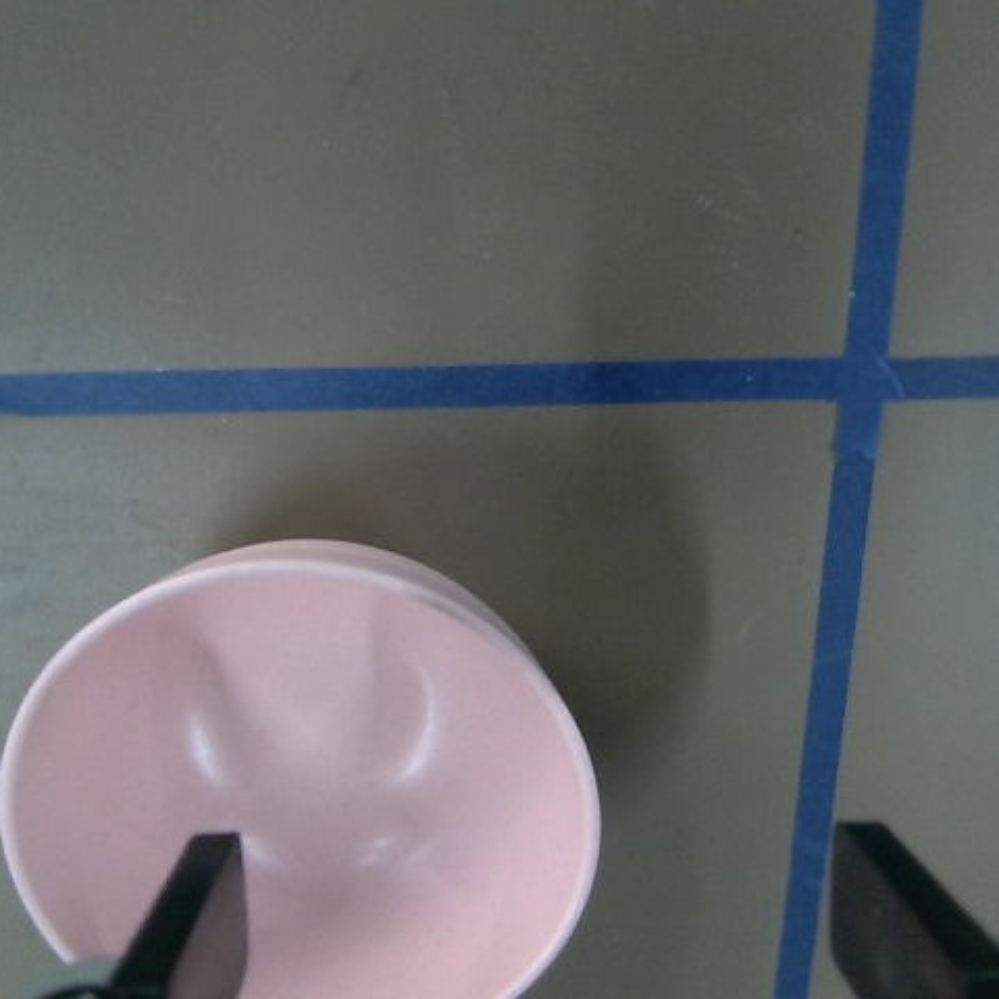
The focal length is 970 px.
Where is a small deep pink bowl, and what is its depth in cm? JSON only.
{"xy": [319, 698], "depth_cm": 24.2}
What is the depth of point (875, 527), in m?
0.230
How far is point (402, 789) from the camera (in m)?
0.249
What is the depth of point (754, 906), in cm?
26.5
